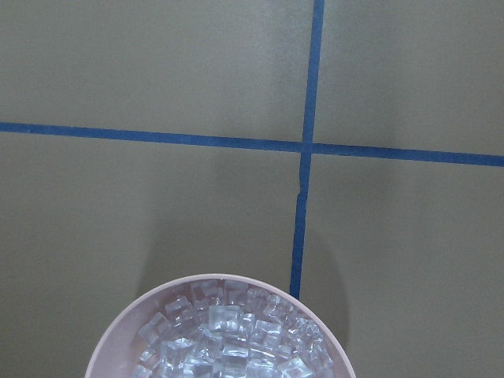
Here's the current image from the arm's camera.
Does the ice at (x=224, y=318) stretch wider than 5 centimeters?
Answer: Nope.
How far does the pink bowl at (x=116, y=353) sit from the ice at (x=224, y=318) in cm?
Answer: 9.1 centimeters.
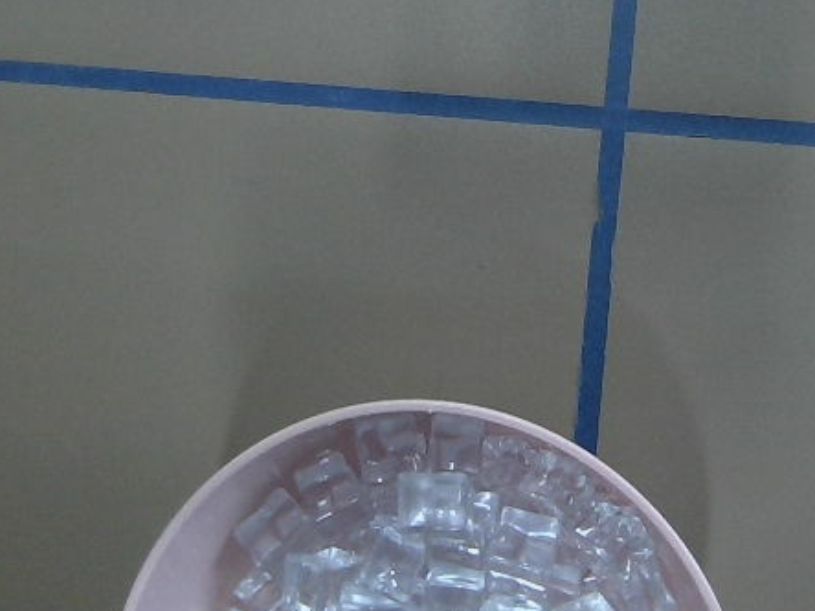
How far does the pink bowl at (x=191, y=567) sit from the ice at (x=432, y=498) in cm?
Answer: 8.9 centimeters.
